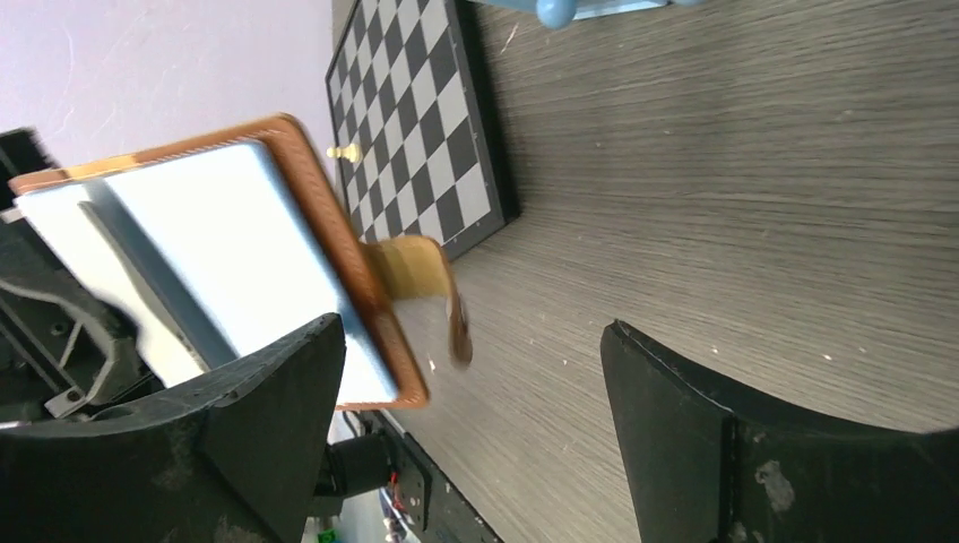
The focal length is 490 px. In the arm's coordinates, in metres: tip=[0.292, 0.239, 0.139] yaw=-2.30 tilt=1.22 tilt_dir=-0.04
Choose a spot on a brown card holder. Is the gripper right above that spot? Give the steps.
Brown card holder: pixel (390, 270)
Going straight down, the gripper lands at: (720, 303)
Offset right in the picture: about -0.010 m
Offset up in the picture: about 0.018 m
Picture right, in the arm's axes = (cos(yaw), sin(yaw)) = (cos(-2.30), sin(-2.30)) = (-0.666, -0.746)
Picture up, in the arm's axes = (-sin(yaw), cos(yaw)) = (0.746, -0.666)
Move = offset right * picture right + offset up * picture up = -0.010 * (-0.666, -0.746) + 0.018 * (0.746, -0.666) = (0.020, -0.005) m
Goal = tip + move = (0.292, 0.239) + (0.020, -0.005) = (0.312, 0.234) m
Length of the move = sqrt(0.020^2 + (-0.005)^2) = 0.021 m
Lined up (within 0.02 m)? 0.021 >= 0.02, so no
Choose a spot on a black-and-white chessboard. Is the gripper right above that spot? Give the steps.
Black-and-white chessboard: pixel (428, 186)
Going straight down, the gripper lands at: (720, 303)
Offset right in the picture: about -0.241 m
Offset up in the picture: about 0.070 m
Picture right, in the arm's axes = (cos(yaw), sin(yaw)) = (cos(-2.30), sin(-2.30)) = (-0.666, -0.746)
Picture up, in the arm's axes = (-sin(yaw), cos(yaw)) = (0.746, -0.666)
Move = offset right * picture right + offset up * picture up = -0.241 * (-0.666, -0.746) + 0.070 * (0.746, -0.666) = (0.213, 0.133) m
Goal = tip + move = (0.292, 0.239) + (0.213, 0.133) = (0.505, 0.372) m
Length of the move = sqrt(0.213^2 + 0.133^2) = 0.251 m
Lined up (within 0.02 m)? 0.251 >= 0.02, so no
